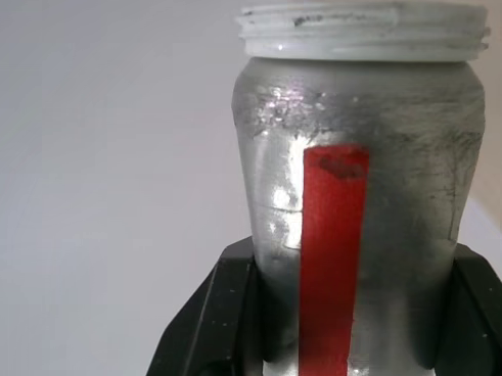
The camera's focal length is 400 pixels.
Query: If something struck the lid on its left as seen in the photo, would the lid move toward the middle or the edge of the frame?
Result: the edge
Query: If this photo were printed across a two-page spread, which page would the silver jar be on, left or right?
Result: right
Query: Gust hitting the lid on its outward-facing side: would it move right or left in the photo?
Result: left
